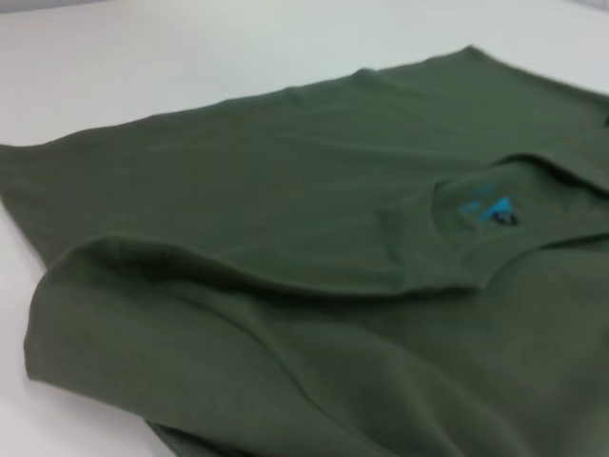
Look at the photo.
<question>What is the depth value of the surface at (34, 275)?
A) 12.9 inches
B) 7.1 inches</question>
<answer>A</answer>
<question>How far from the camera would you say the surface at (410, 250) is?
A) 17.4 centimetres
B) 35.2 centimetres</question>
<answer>B</answer>
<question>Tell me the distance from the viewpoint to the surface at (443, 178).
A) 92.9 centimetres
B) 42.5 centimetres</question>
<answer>B</answer>
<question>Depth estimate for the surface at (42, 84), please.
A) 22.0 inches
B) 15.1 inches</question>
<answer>A</answer>
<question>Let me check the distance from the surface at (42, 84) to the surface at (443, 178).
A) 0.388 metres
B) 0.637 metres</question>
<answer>A</answer>
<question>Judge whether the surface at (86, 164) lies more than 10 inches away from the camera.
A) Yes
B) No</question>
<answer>A</answer>
